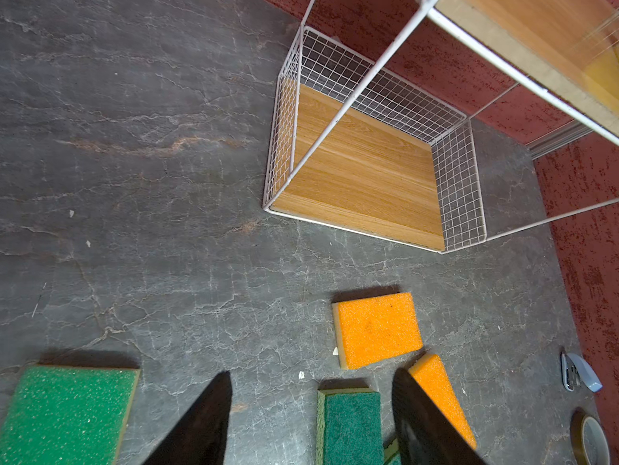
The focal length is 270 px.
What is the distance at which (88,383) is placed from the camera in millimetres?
198

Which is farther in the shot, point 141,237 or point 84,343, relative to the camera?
point 141,237

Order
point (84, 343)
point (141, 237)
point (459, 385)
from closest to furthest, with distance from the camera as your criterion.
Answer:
1. point (84, 343)
2. point (141, 237)
3. point (459, 385)

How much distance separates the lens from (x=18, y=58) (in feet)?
0.828

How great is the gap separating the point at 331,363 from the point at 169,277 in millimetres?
193

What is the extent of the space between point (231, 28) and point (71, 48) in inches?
7.52

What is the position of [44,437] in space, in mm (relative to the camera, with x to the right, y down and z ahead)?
(-179, 129, 182)

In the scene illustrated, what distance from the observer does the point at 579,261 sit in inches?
24.76

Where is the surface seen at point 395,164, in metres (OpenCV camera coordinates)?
(0.139, -0.103, 0.431)

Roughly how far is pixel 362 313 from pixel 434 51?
489mm

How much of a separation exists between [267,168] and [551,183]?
0.789 meters

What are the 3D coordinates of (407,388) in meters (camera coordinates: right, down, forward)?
(0.030, 0.045, 0.082)

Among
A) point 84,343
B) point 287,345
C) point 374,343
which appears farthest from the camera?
point 374,343

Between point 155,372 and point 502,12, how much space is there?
33.3 centimetres

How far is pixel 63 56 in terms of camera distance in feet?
0.887

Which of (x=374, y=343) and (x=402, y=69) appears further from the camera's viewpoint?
(x=402, y=69)

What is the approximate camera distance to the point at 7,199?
0.222 meters

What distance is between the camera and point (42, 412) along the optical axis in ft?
0.605

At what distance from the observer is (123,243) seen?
249mm

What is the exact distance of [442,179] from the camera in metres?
0.464

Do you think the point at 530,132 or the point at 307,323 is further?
the point at 530,132

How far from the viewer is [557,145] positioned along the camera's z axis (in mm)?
697

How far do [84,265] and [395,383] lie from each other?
0.265 m
